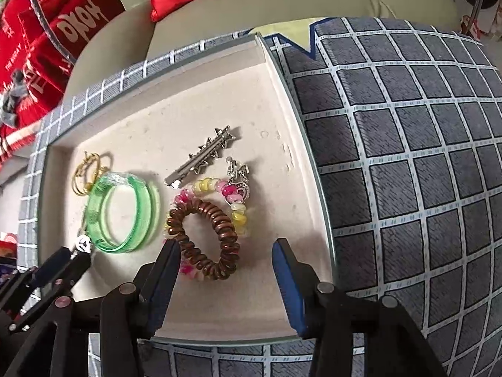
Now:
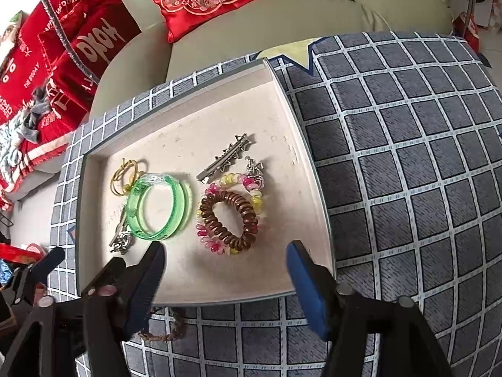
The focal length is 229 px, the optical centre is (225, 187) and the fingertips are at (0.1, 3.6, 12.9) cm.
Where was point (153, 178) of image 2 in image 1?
[115, 178]
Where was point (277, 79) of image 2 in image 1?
[271, 59]
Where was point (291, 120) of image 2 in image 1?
[287, 110]
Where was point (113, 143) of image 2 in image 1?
[77, 132]
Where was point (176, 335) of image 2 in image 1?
[145, 358]
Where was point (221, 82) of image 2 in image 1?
[201, 61]
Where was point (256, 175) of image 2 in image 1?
[240, 182]
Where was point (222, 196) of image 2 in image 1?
[195, 207]
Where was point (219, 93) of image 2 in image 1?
[198, 75]
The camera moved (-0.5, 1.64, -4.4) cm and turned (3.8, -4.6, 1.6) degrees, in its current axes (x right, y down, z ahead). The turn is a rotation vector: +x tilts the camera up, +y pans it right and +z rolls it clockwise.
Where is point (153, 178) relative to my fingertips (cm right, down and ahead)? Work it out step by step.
Same point in image 1: (115, 178)
Lens distortion: small
With the camera's turn undone = (115, 178) rotated by (-3.8, 4.6, -1.6) degrees = (137, 196)
Disparity in y = 196 − 178 = 18 px
Pixels from centre = 196 − 187 = 9 px
Depth = (focal length × move down − pixels from centre × move ahead) ÷ disparity = (229 × 1.64 − 9 × (-4.4)) ÷ 18 = (375.56 − (-39.6)) ÷ 18 = 415.16 ÷ 18 = 23.1 cm
Right of the camera ≈ -7.5 cm
Down from the camera ≈ -0.9 cm
Offset = (right, down, depth) − fingertips = (-7.5, -0.9, 23.1) − (0.1, 3.6, 12.9) = (-7.6, -4.5, 10.2) cm
Would closing now pinch that exact spot? no
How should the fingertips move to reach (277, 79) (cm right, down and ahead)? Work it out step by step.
Same point in image 1: (271, 59)
Lens distortion: too large to triangulate
Depth by eye ≈ 18.9 cm
Right of the camera ≈ 4.8 cm
Down from the camera ≈ -9.8 cm
Offset = (right, down, depth) − fingertips = (4.8, -9.8, 18.9) − (0.1, 3.6, 12.9) = (4.7, -13.4, 6.0) cm
Would closing now pinch that exact spot? no
